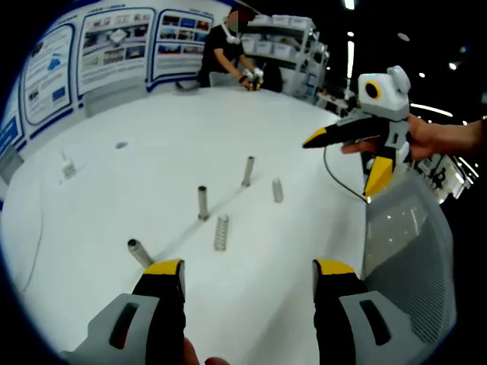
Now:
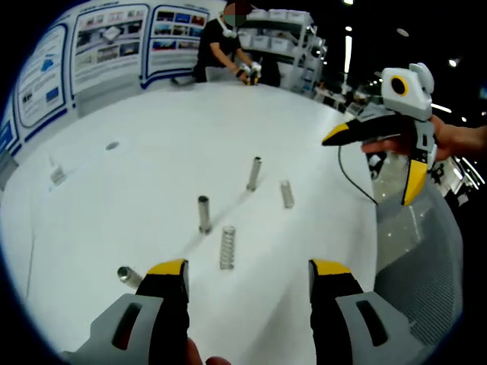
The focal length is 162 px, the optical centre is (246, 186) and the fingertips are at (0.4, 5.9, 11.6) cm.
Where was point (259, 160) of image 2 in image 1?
[252, 159]
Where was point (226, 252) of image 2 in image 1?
[220, 237]
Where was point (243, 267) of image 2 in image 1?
[234, 249]
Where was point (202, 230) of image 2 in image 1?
[200, 217]
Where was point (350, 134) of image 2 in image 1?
[328, 137]
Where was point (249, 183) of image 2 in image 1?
[244, 180]
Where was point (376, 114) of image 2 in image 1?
[353, 118]
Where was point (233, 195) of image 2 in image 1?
[229, 189]
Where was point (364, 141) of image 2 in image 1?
[342, 143]
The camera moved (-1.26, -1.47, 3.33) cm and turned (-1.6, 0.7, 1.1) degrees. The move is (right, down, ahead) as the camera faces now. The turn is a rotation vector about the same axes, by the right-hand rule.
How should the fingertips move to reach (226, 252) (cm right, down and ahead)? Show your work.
Same point in image 1: (220, 237)
Lens distortion: too large to triangulate
Depth ≈ 17.7 cm
Right of the camera ≈ -2.3 cm
Down from the camera ≈ 7.8 cm
From the fingertips = (right, down, depth) - fingertips = (-2.3, 7.8, 17.7) - (0.4, 5.9, 11.6) = (-2.7, 1.9, 6.1) cm
Is that point where the fingertips would close? no
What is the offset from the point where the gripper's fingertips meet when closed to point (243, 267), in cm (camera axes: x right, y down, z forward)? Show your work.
Same point in image 1: (234, 249)
Lens distortion: too large to triangulate
Depth ≈ 16.8 cm
Right of the camera ≈ -0.3 cm
Down from the camera ≈ 9.3 cm
From the fingertips = (right, down, depth) - fingertips = (-0.3, 9.3, 16.8) - (0.4, 5.9, 11.6) = (-0.7, 3.4, 5.2) cm
Is that point where the fingertips would close? no
